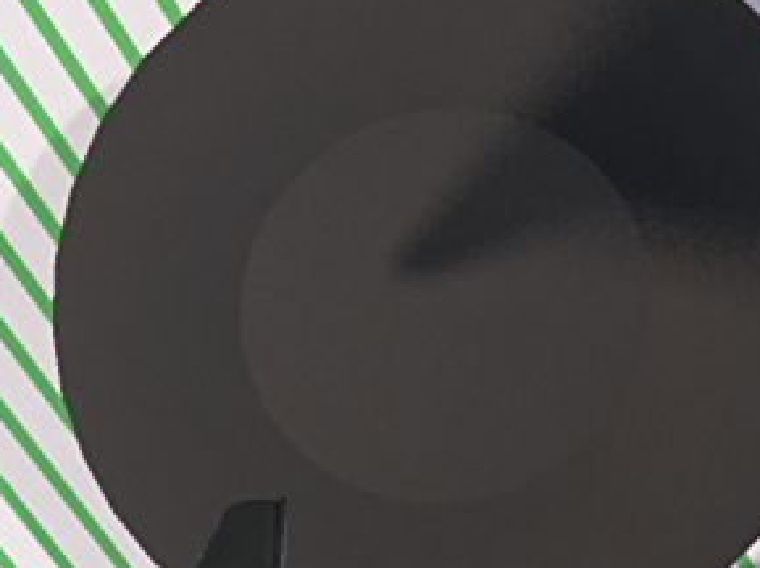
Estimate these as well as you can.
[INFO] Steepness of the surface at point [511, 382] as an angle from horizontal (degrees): 0 degrees
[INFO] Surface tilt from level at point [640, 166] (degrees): 30 degrees
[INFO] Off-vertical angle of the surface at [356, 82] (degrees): 60 degrees
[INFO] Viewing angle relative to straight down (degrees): 16 degrees
